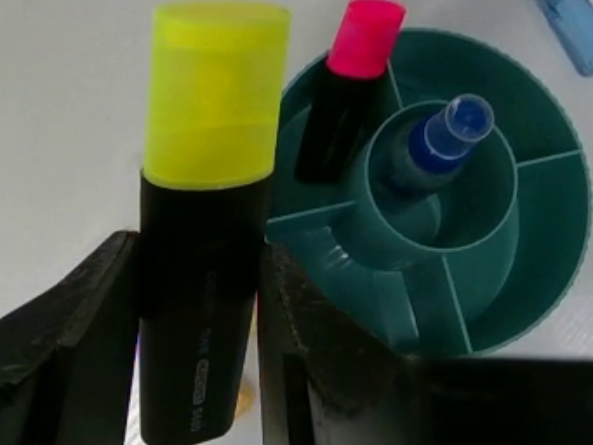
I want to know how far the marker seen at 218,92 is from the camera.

approximately 119mm

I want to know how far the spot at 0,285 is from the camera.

approximately 368mm

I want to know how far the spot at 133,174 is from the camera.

approximately 385mm

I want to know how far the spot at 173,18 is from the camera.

approximately 115mm

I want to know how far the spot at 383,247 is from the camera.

approximately 302mm

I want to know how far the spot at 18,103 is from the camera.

approximately 384mm

